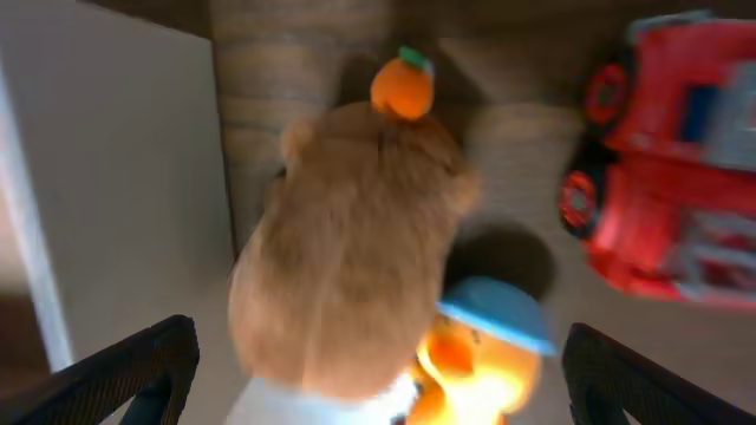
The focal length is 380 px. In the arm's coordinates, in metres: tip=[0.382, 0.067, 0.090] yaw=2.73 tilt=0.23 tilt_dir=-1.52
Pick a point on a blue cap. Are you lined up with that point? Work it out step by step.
Blue cap: at (497, 309)
Spot straight below the gripper: (381, 309)
Offset right in the image ≈ 0.043 m
Offset up in the image ≈ -0.017 m
Image right, in the arm's axes = (cos(yaw), sin(yaw)) = (cos(2.73), sin(2.73)) = (-0.916, 0.400)
Image up, in the arm's axes = (-sin(yaw), cos(yaw)) = (-0.400, -0.916)
Move = offset right · image right + offset up · image up = 0.043 · (-0.916, 0.400) + (-0.017) · (-0.400, -0.916) = (-0.033, 0.033) m
Target = tip + move = (0.382, 0.067) + (-0.033, 0.033) = (0.349, 0.100) m
Distance to move = √((-0.033)² + 0.033²) = 0.047 m
Lined up (within 0.02 m)? 0.047 ≥ 0.02, so no
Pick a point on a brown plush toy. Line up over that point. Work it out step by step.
Brown plush toy: at (353, 247)
Spot straight below the gripper: (381, 309)
Offset right in the image ≈ -0.008 m
Offset up in the image ≈ 0.019 m
Image right, in the arm's axes = (cos(yaw), sin(yaw)) = (cos(2.73), sin(2.73)) = (-0.916, 0.400)
Image up, in the arm's axes = (-sin(yaw), cos(yaw)) = (-0.400, -0.916)
Move = offset right · image right + offset up · image up = -0.008 · (-0.916, 0.400) + 0.019 · (-0.400, -0.916) = (0.000, -0.021) m
Target = tip + move = (0.382, 0.067) + (0.000, -0.021) = (0.382, 0.046) m
Distance to move = √(0.000² + (-0.021)²) = 0.021 m
Lined up before moving (within 0.02 m)? 0.021 ≥ 0.02, so no
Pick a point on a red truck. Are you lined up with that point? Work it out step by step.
Red truck: at (673, 202)
Spot straight below the gripper: (381, 309)
Offset right in the image ≈ 0.090 m
Offset up in the image ≈ 0.032 m
Image right, in the arm's axes = (cos(yaw), sin(yaw)) = (cos(2.73), sin(2.73)) = (-0.916, 0.400)
Image up, in the arm's axes = (-sin(yaw), cos(yaw)) = (-0.400, -0.916)
Move = offset right · image right + offset up · image up = 0.090 · (-0.916, 0.400) + 0.032 · (-0.400, -0.916) = (-0.095, 0.007) m
Target = tip + move = (0.382, 0.067) + (-0.095, 0.007) = (0.287, 0.074) m
Distance to move = √((-0.095)² + 0.007²) = 0.095 m
Lined up (within 0.02 m)? 0.095 ≥ 0.02, so no
